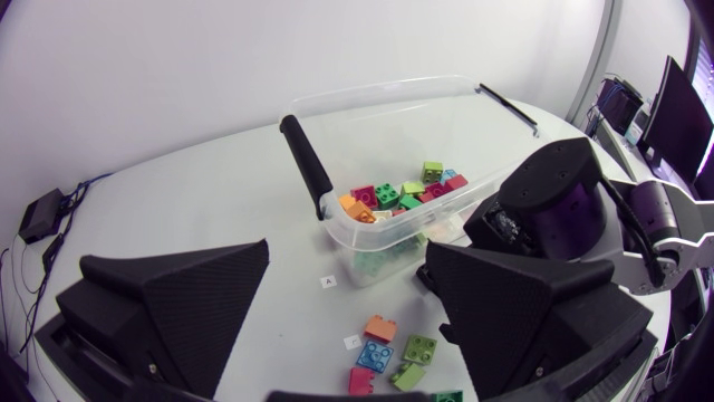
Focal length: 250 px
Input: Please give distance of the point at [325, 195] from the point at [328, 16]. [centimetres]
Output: 42.0 centimeters or so.
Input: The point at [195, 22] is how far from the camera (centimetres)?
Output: About 33.0 centimeters.
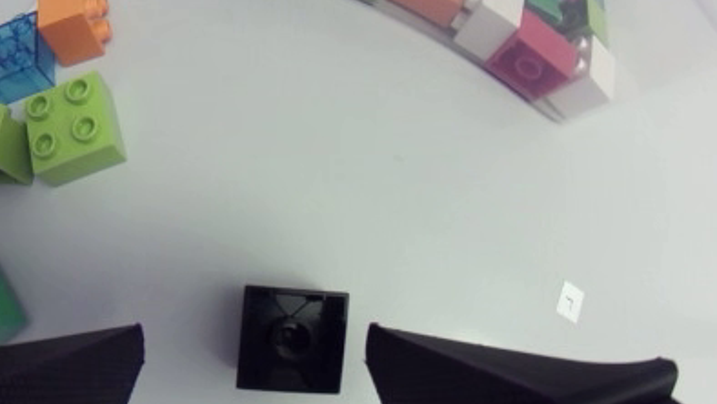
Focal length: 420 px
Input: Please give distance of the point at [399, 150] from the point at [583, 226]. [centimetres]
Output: 10.4 centimeters or so.
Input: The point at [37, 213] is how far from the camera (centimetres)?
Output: About 12.0 centimeters.
